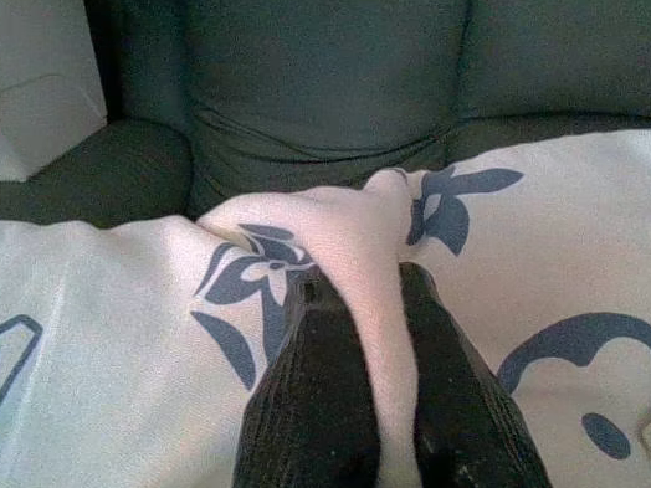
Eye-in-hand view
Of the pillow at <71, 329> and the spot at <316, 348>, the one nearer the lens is the spot at <316, 348>.
